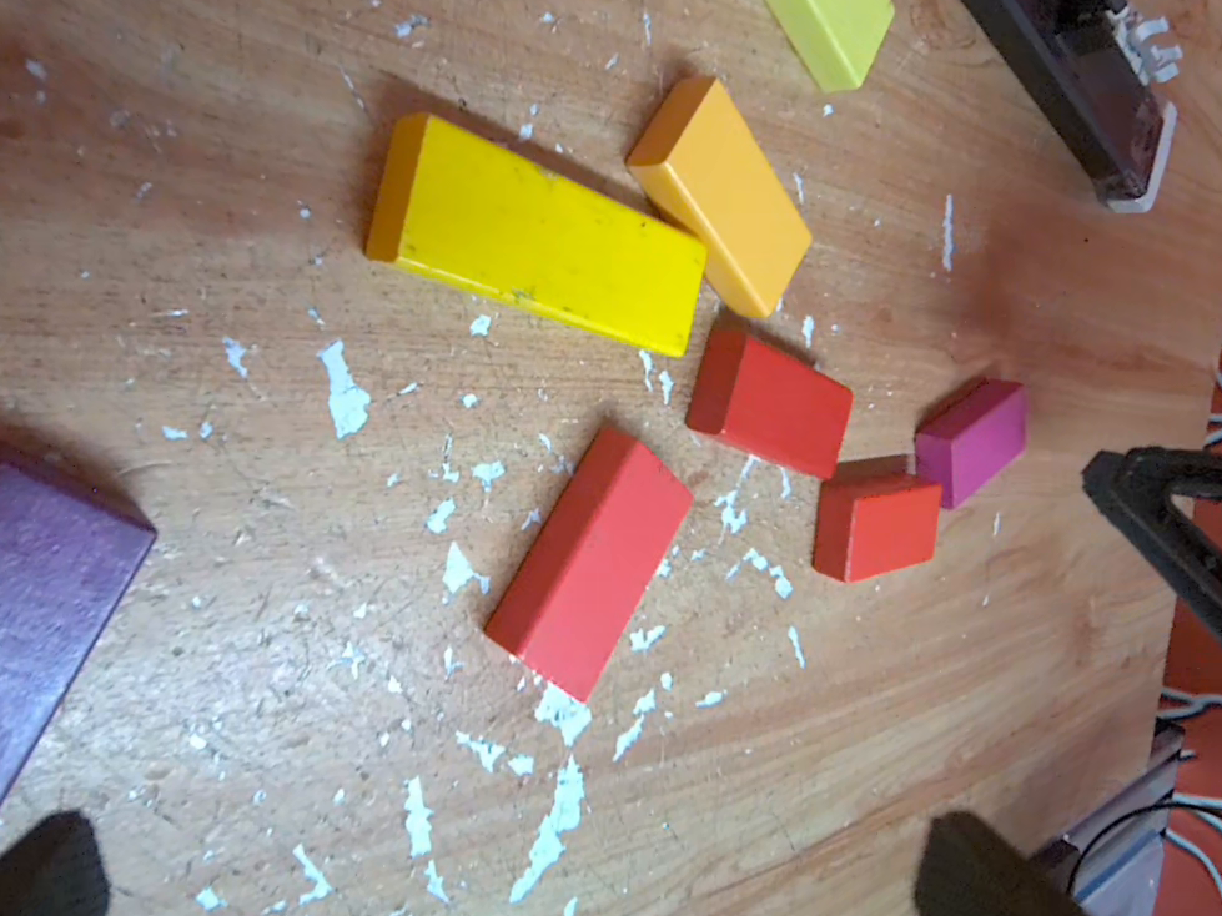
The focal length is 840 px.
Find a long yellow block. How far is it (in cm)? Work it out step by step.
Pixel: (479, 219)
Endpoints: (517, 306), (562, 177)
Size in the image = sqrt((562 - 517)**2 + (306 - 177)**2) = 137 px
True size ~ 2.9 cm
Depth = focal length * true size / size in the image = 840 * 2.9 / 137 = 17.8 cm
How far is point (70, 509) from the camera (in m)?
0.14
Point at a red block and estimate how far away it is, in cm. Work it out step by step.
Pixel: (596, 555)
Endpoints: (533, 669), (655, 456)
Size in the image = sqrt((655 - 533)**2 + (669 - 456)**2) = 245 px
True size ~ 6.0 cm
Depth = focal length * true size / size in the image = 840 * 6.0 / 245 = 20.6 cm
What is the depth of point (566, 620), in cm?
21.1
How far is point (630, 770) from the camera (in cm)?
25.4
